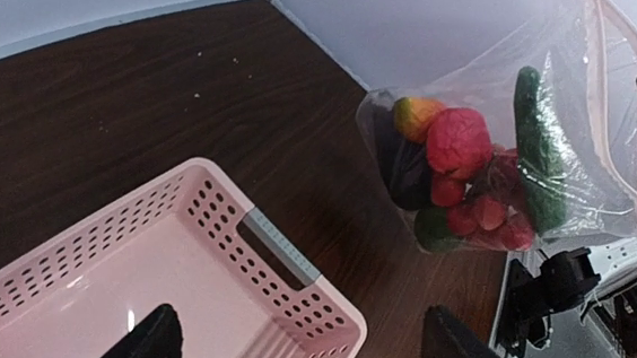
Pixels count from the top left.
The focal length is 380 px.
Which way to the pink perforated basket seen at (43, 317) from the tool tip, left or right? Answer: Going by the photo, left.
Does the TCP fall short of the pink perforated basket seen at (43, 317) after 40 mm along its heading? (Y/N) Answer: Y
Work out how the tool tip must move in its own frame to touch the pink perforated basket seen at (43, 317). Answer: You'd move 203 mm left, 142 mm down and 84 mm forward.
